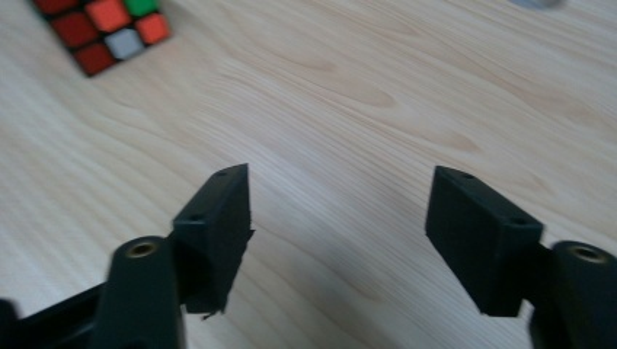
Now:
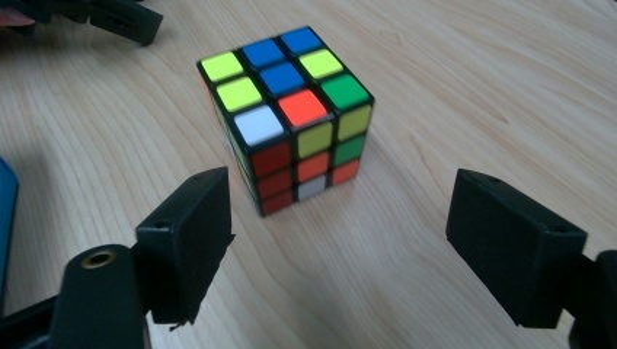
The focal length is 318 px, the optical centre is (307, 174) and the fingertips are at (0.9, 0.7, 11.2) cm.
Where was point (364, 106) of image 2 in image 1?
out of view
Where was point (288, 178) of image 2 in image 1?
[87, 25]
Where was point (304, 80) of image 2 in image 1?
out of view
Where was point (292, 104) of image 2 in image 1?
out of view
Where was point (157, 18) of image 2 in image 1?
out of view
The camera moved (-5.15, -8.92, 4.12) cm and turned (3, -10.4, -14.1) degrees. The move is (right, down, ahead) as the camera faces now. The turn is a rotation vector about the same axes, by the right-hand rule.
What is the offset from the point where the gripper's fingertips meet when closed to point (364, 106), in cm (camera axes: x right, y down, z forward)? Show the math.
Same point in image 1: out of view, so can't triangulate
Estimated depth ≈ 12.3 cm
Right of the camera = (x − centre x) × depth ÷ focal length = (364 − 307) × 12.3 ÷ 318 = 2.2 cm
Down from the camera = (y − centre y) × depth ÷ focal length = (106 − 174) × 12.3 ÷ 318 = -2.6 cm
From the fingertips = (right, down, depth) − fingertips = (2.2, -2.6, 12.3) − (0.9, 0.7, 11.2) = (1.3, -3.3, 1.1) cm
Between the fingers? no
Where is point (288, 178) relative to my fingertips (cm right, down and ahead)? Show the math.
Same point in image 1: (87, 25)
Lens distortion: small
With the camera's turn undone = (87, 25) rotated by (-3, 10.4, 14.1) degrees = (202, 20)
Shift in y = 20 − 178 = -158 px
Pixels from centre = 20 − 174 = -154 px
Depth = (focal length × move down − pixels from centre × move ahead) ÷ shift = (318 × (-8.92) − (-154) × 4.12) ÷ (-158) = (-2836.56 − (-634.48)) ÷ (-158) = -2202.08 ÷ (-158) = 13.9 cm
Right of the camera = (x − centre x) × depth ÷ focal length = (288 − 307) × 13.9 ÷ 318 = -0.8 cm
Down from the camera = (y − centre y) × depth ÷ focal length = (178 − 174) × 13.9 ÷ 318 = 0.2 cm
From the fingertips = (right, down, depth) − fingertips = (-0.8, 0.2, 13.9) − (0.9, 0.7, 11.2) = (-1.7, -0.5, 2.7) cm
Between the fingers? no
